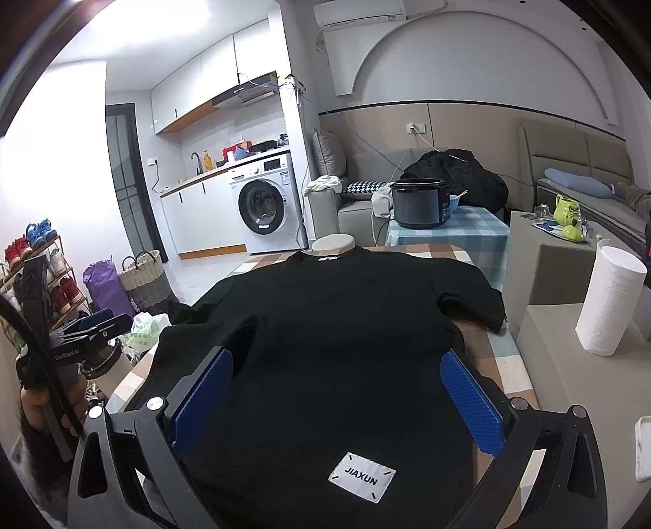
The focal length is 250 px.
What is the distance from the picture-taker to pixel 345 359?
352 millimetres

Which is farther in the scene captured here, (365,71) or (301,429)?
(365,71)

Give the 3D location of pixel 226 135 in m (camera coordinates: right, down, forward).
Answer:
(-1.596, -2.109, 2.948)

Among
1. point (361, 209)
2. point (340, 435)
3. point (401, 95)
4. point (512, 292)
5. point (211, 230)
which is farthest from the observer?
point (211, 230)

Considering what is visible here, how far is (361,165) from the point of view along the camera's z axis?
2.805m

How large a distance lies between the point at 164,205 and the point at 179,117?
54.91 inches

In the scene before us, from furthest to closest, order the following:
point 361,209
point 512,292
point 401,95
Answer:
point 401,95 → point 361,209 → point 512,292

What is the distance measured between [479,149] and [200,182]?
12.024 ft

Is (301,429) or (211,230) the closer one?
(301,429)

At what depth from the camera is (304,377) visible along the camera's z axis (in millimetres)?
332

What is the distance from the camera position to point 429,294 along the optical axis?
1.491 feet

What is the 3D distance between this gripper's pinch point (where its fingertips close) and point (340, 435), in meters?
0.184

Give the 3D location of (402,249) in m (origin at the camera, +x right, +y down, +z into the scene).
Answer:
(0.204, -0.094, 0.737)

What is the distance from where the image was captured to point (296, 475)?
8.08 inches

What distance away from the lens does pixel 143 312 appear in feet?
4.861

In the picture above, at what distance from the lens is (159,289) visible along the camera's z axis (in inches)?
65.97

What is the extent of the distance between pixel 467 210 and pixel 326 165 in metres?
1.487

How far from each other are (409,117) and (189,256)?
3.681 metres

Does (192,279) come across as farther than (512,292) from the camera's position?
Yes

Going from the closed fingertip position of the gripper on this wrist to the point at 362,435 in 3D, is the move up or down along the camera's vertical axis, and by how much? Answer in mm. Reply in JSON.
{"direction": "down", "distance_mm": 139}

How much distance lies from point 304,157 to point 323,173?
0.286 metres

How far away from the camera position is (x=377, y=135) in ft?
9.020

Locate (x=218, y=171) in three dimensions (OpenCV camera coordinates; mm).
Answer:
(-1434, -1331, 2624)

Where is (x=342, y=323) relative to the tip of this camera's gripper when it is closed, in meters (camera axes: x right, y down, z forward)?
(0.011, 0.037, 0.288)

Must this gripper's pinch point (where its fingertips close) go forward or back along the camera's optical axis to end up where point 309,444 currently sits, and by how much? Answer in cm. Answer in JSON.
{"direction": "forward", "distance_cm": 11.1}

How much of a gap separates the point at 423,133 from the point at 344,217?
177.8 cm

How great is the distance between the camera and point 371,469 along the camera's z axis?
0.202 m
